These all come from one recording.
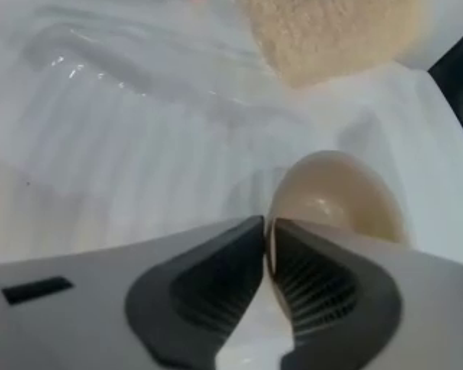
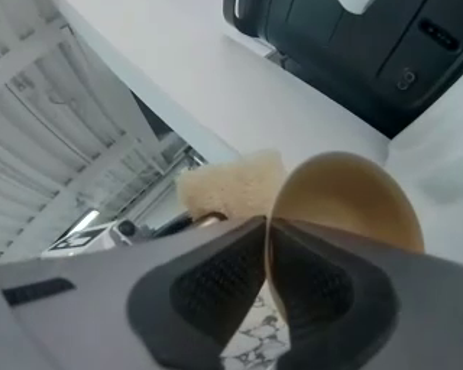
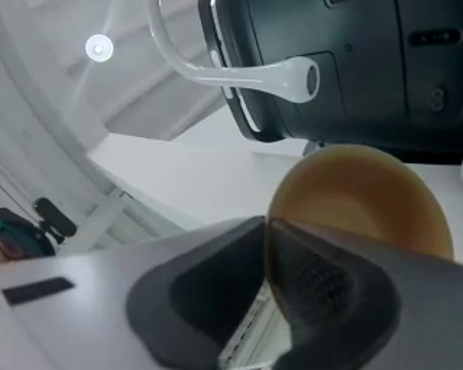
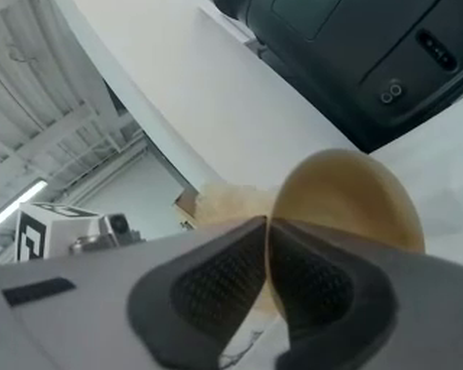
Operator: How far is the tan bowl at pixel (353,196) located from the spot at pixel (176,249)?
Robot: A string stretched from the tan bowl at pixel (353,196) to the spot at pixel (176,249) would measure 0.115m.
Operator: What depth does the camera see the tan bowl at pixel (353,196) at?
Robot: The distance between the camera and the tan bowl at pixel (353,196) comes out to 0.138m.
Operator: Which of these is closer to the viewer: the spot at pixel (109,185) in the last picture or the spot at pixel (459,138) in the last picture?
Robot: Between the spot at pixel (459,138) in the last picture and the spot at pixel (109,185) in the last picture, the nearer to the camera turns out to be the spot at pixel (459,138) in the last picture.
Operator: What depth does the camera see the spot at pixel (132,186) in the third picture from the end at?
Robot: The spot at pixel (132,186) in the third picture from the end lies at roughly 3.803m from the camera.
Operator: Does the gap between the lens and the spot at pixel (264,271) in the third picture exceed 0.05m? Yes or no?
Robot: yes
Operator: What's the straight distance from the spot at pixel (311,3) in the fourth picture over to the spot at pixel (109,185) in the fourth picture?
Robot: Taking depth into account, the spot at pixel (311,3) in the fourth picture and the spot at pixel (109,185) in the fourth picture are 3.964m apart.
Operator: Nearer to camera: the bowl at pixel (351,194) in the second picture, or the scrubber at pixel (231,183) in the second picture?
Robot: Weighing the bowl at pixel (351,194) in the second picture against the scrubber at pixel (231,183) in the second picture for camera distance, the nearer is the bowl.
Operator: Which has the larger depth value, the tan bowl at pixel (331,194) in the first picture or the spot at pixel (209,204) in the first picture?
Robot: As for the tan bowl at pixel (331,194) in the first picture and the spot at pixel (209,204) in the first picture, the farther away is the spot at pixel (209,204) in the first picture.
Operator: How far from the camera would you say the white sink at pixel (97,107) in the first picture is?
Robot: From where the picture was taken, the white sink at pixel (97,107) in the first picture is about 0.162m away.
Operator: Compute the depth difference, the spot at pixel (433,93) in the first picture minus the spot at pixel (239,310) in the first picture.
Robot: The depth of the spot at pixel (433,93) in the first picture exceeds that of the spot at pixel (239,310) in the first picture by 0.085m.
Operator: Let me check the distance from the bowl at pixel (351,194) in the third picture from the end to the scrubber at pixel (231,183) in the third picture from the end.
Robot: The real-world distance between the bowl at pixel (351,194) in the third picture from the end and the scrubber at pixel (231,183) in the third picture from the end is approximately 0.085m.
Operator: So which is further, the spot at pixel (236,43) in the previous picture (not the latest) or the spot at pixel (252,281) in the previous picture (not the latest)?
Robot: Given the spot at pixel (236,43) in the previous picture (not the latest) and the spot at pixel (252,281) in the previous picture (not the latest), the farther one from the lens is the spot at pixel (236,43) in the previous picture (not the latest).
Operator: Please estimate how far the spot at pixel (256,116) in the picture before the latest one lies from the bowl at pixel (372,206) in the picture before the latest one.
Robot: The spot at pixel (256,116) in the picture before the latest one and the bowl at pixel (372,206) in the picture before the latest one are 0.492m apart.
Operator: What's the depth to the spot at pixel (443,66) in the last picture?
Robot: The estimated depth of the spot at pixel (443,66) in the last picture from the camera is 0.218m.
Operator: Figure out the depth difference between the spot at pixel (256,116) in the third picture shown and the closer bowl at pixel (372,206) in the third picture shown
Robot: Measured from the camera, the spot at pixel (256,116) in the third picture shown sits behind the bowl at pixel (372,206) in the third picture shown by 0.445m.
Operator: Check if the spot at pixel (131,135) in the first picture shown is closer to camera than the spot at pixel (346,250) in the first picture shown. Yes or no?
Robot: no
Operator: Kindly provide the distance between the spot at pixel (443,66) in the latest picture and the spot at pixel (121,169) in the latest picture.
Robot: The direct distance between the spot at pixel (443,66) in the latest picture and the spot at pixel (121,169) in the latest picture works out to 4.062m.
